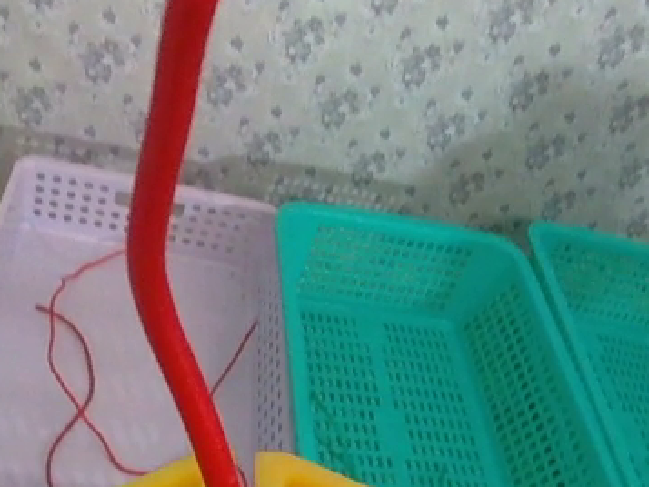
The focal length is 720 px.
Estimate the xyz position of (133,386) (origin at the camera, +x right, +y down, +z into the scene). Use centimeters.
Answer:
(-16.3, 12.2, 59.7)

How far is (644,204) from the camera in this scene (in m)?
0.859

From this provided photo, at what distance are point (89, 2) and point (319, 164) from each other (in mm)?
284

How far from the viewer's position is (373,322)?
2.449 feet

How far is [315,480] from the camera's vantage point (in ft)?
0.271

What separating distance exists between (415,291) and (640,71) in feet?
0.994

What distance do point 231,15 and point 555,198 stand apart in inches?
16.86

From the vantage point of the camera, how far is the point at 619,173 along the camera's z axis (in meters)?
0.820

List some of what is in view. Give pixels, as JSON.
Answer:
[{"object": "red cable", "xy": [169, 157]}]

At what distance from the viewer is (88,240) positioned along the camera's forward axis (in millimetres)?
685

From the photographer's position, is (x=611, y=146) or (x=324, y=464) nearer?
(x=324, y=464)

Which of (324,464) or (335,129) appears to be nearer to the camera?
(324,464)

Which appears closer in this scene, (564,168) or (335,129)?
(335,129)

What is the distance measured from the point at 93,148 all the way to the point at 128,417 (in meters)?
0.280

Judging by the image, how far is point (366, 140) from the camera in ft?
2.426

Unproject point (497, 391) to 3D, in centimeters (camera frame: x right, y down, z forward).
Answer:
(16.2, 14.1, 70.7)

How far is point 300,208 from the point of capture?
2.199 ft

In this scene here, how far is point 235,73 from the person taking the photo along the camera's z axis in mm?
662
